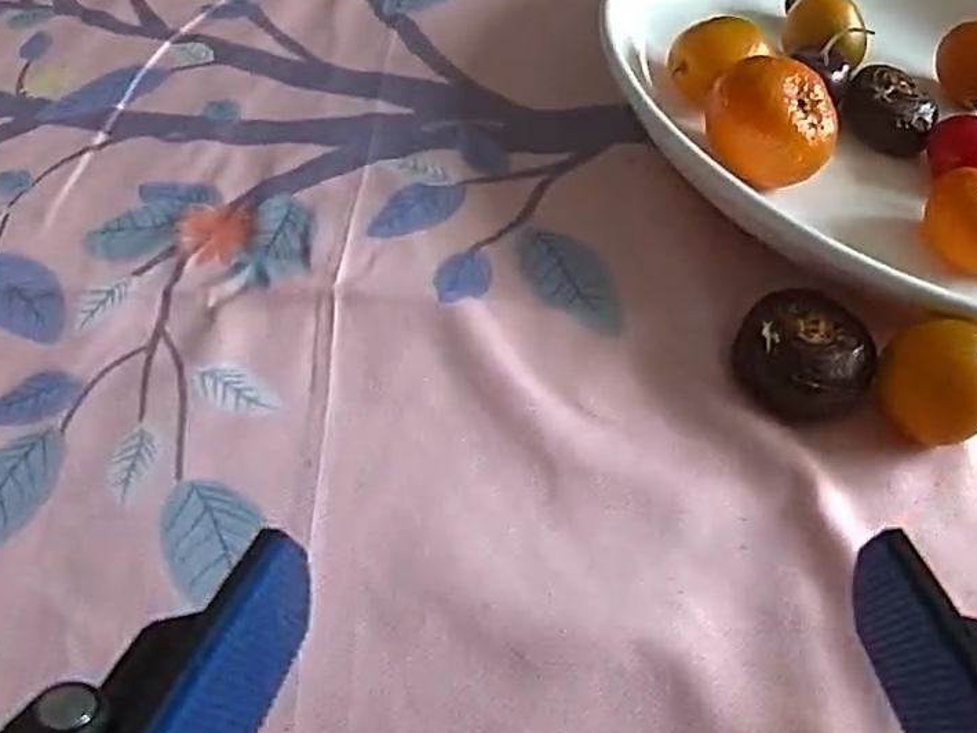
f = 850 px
Q1. Before I do anything, I need to know how wide the dark round fruit at 802,354 is.
a) 1.8 cm b) 8.2 cm c) 0.9 cm d) 3.9 cm
A1. d) 3.9 cm

Q2. Next: the white plate at 871,199 or the dark round fruit at 802,354, which is closer to the camera?
a) the white plate b) the dark round fruit
A2. b) the dark round fruit

